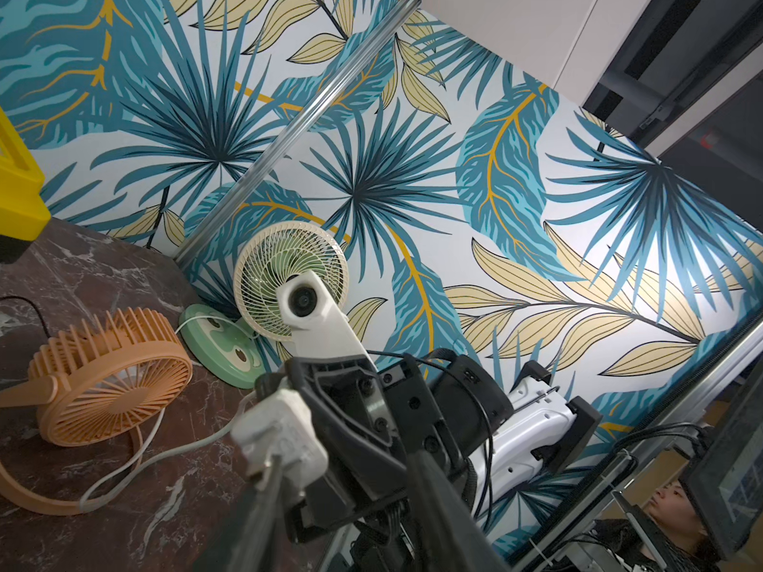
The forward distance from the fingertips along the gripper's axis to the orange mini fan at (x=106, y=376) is 15.4 centimetres.
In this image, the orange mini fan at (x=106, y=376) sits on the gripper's left.
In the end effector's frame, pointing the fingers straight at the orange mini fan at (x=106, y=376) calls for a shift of 20.6 centimetres to the left and 10.7 centimetres down.
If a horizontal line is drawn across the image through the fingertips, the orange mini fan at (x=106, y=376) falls above it.
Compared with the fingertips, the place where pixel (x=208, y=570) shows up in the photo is lower.
